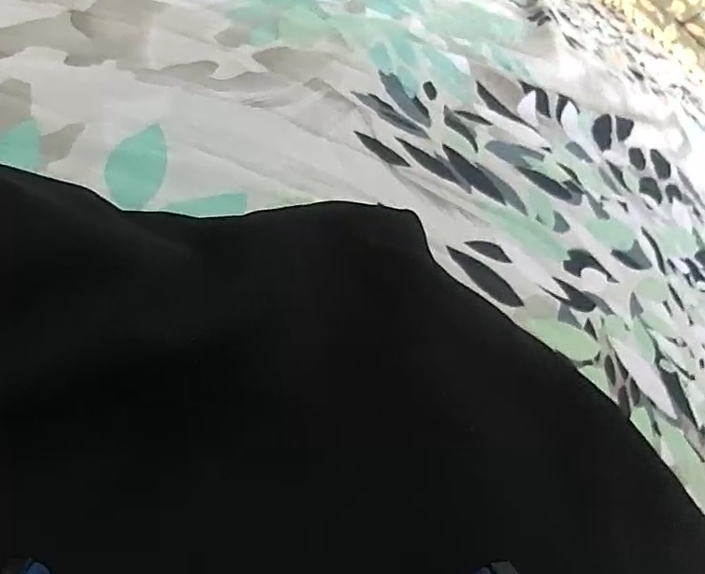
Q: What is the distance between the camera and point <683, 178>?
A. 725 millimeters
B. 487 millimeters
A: B
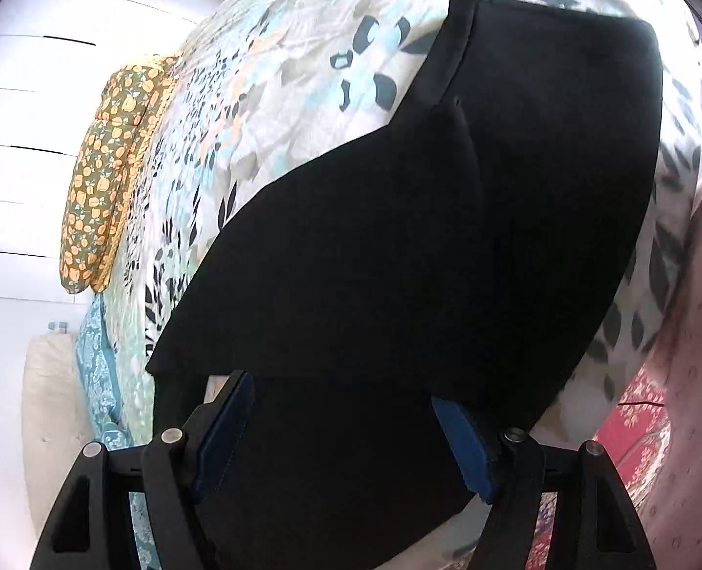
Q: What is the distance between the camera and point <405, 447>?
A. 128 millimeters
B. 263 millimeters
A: A
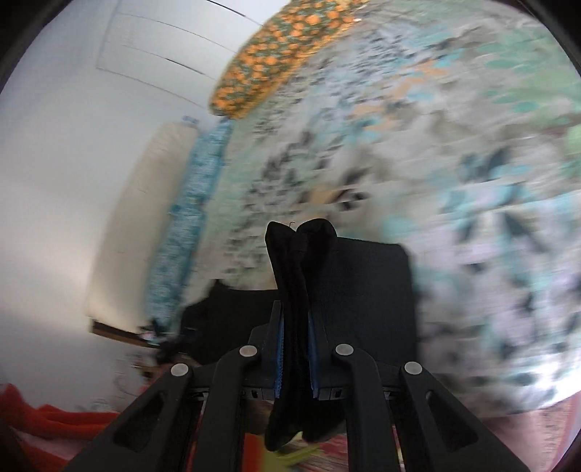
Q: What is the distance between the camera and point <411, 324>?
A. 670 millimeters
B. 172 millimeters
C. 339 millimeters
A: B
